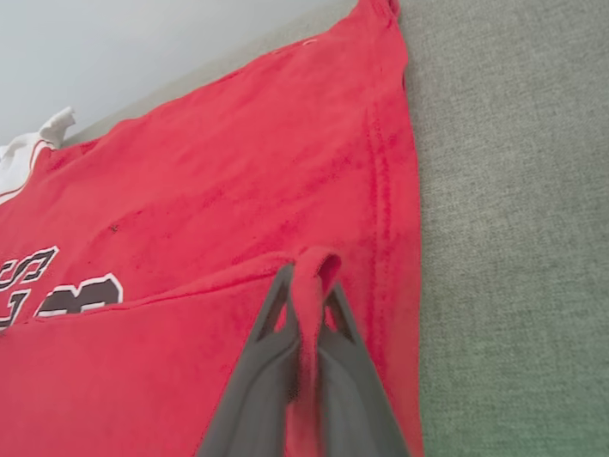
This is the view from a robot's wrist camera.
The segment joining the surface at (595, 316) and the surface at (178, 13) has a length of 18.6 inches.
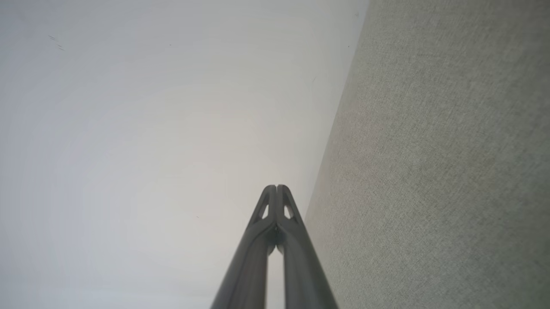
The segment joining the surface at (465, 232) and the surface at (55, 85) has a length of 27.7 inches.
